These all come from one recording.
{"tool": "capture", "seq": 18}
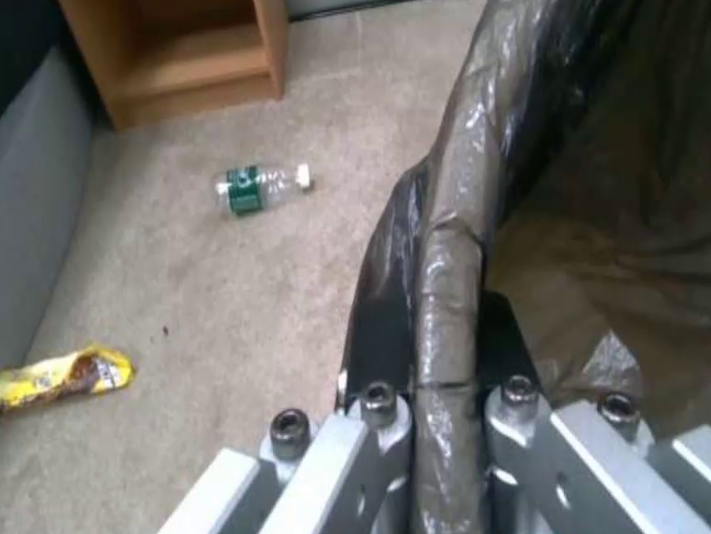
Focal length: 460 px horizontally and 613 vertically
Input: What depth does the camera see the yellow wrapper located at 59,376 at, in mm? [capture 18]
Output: around 676 millimeters
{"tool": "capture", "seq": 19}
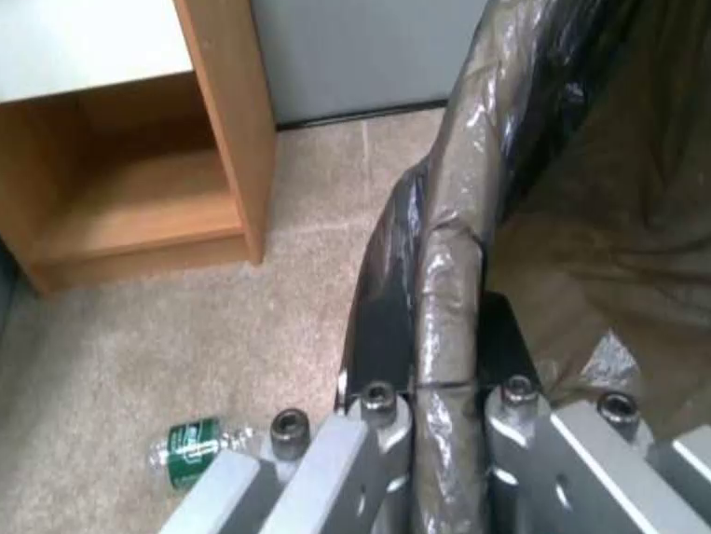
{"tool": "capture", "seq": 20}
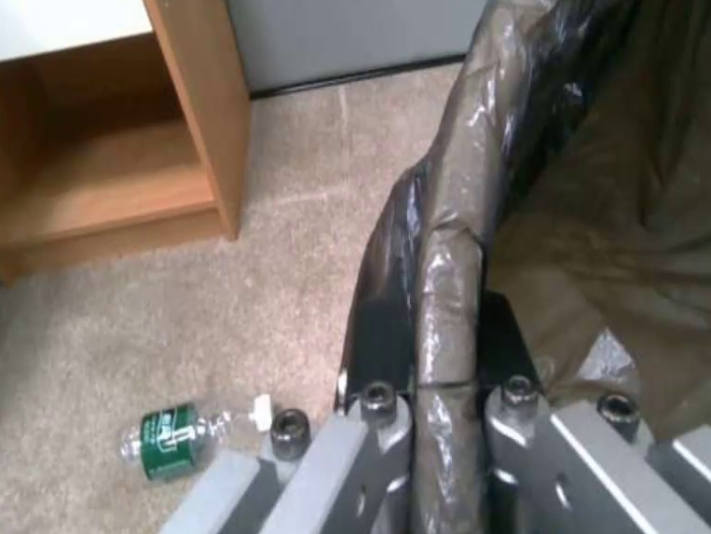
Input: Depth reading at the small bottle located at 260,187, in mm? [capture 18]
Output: around 869 millimeters
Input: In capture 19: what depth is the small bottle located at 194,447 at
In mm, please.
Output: around 586 millimeters
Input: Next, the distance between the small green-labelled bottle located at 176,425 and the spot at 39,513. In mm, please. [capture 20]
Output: around 202 millimeters
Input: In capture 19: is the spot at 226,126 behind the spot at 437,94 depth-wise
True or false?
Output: false
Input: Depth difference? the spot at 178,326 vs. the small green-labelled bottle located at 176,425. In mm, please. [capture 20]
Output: around 151 millimeters
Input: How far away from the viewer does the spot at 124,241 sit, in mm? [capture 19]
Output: around 810 millimeters
